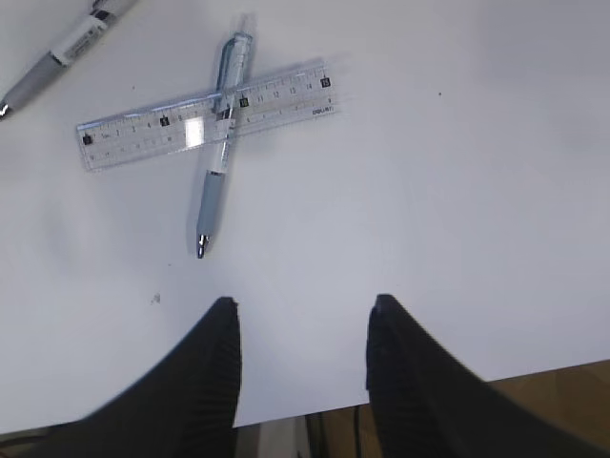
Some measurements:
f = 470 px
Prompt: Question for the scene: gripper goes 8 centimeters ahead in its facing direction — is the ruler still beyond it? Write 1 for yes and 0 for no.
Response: 1

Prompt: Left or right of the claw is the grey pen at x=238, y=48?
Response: left

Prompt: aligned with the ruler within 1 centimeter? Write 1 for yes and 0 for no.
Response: 0

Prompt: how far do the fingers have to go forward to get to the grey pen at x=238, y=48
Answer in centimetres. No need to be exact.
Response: roughly 20 centimeters

